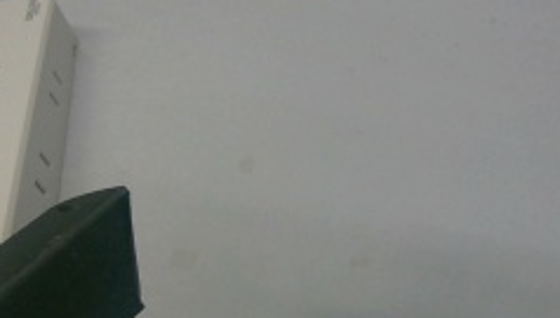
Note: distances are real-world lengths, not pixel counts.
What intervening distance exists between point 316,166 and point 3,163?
0.105 metres

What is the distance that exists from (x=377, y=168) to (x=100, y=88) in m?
0.126

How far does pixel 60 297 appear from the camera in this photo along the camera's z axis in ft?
0.239

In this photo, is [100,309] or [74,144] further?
[74,144]

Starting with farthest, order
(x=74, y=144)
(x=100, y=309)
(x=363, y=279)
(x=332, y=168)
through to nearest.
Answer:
(x=74, y=144) → (x=332, y=168) → (x=363, y=279) → (x=100, y=309)

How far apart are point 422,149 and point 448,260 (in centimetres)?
4.8

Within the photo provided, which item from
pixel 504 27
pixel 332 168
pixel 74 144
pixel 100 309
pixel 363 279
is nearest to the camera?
pixel 100 309

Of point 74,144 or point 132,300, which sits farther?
point 74,144

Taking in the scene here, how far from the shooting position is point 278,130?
20.6 cm

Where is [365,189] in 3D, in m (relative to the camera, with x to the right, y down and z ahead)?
(0.032, 0.011, 0.184)

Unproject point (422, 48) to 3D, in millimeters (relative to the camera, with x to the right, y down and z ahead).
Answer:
(65, -50, 229)

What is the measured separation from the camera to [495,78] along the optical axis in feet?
0.697

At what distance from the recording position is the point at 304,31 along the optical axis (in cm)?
24.3

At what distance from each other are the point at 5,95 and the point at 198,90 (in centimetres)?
7.1

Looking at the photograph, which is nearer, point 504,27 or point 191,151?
point 191,151

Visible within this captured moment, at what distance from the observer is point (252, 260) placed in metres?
0.172

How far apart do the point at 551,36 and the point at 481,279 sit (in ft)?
0.435

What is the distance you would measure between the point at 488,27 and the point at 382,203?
114mm

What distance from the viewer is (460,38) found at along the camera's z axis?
0.230 m

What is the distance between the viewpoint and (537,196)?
0.174 meters

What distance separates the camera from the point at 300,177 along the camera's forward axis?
0.191 meters

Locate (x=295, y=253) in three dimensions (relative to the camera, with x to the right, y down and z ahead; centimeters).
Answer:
(0.6, 3.2, 17.1)

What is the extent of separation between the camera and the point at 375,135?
7.85 inches
